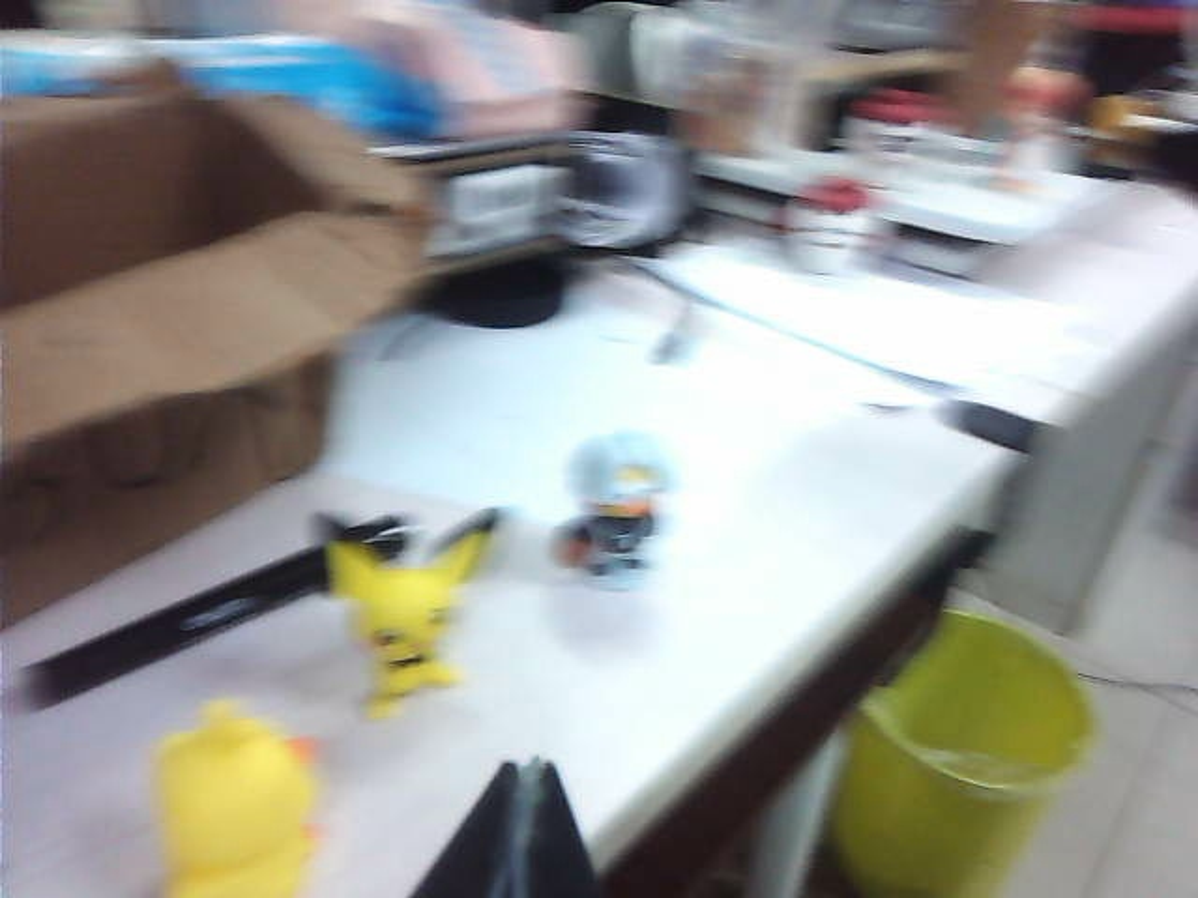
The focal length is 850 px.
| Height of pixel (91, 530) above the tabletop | 1.0in |
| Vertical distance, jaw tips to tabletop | 5.8in |
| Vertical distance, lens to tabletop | 9.0in |
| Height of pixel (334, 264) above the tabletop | 4.9in |
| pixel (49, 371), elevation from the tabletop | 4.6in |
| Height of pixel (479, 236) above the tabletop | 2.1in |
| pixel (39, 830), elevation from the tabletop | 0.0in |
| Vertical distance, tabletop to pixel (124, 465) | 2.0in |
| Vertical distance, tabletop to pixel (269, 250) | 5.1in |
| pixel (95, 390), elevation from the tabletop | 4.4in |
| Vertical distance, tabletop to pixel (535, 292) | 0.7in |
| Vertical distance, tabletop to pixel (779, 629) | 0.0in |
